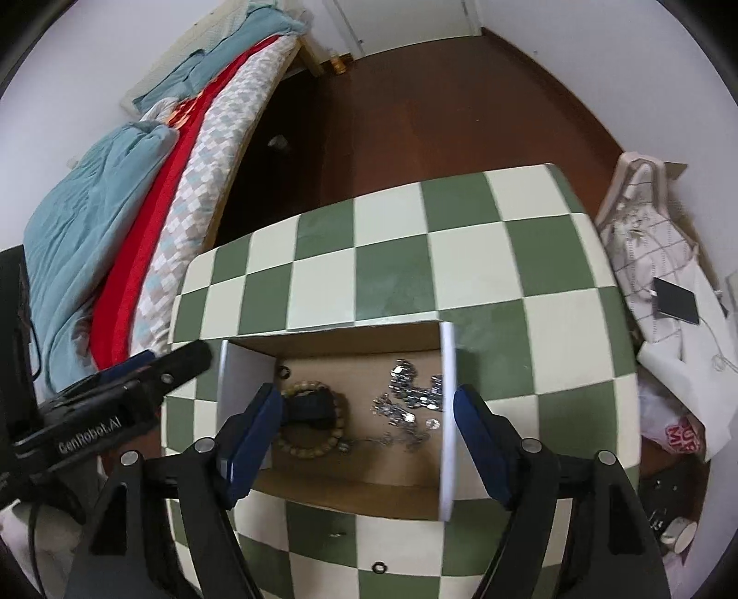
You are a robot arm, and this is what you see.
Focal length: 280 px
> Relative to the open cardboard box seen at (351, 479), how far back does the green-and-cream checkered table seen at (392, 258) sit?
Estimated 52 millimeters.
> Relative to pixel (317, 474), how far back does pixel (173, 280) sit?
Estimated 201 millimeters.
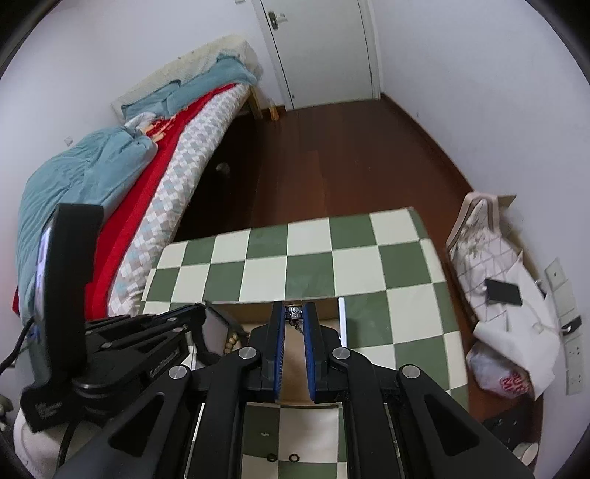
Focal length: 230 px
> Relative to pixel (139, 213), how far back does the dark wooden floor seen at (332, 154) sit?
Estimated 746 millimeters.
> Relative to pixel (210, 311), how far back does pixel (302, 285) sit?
Estimated 133 millimeters.
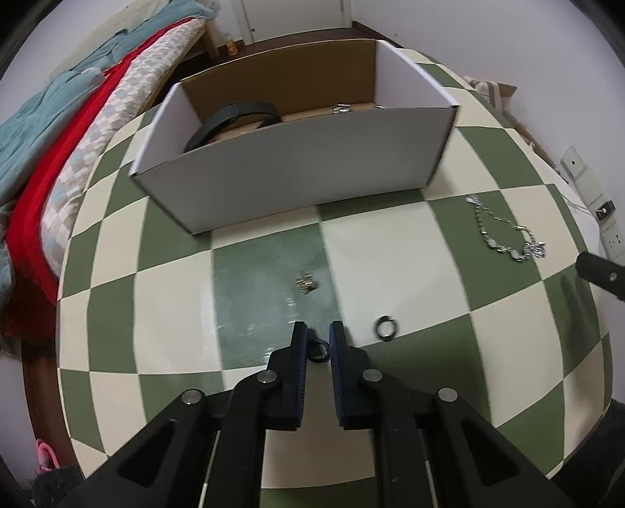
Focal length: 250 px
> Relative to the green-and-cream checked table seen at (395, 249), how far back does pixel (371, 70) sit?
Estimated 28 millimeters.
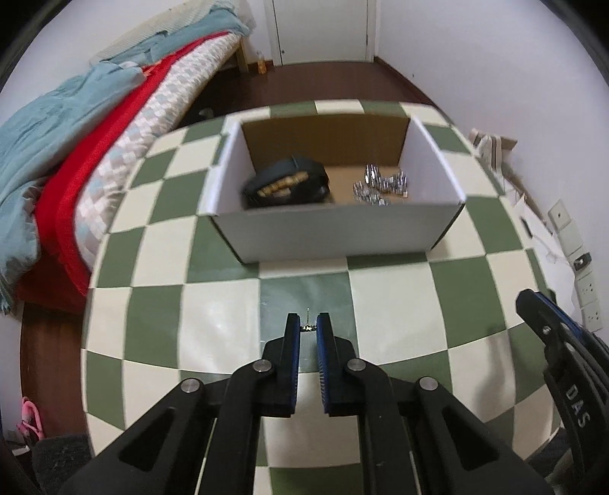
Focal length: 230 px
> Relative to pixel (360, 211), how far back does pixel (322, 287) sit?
Estimated 46 millimeters.
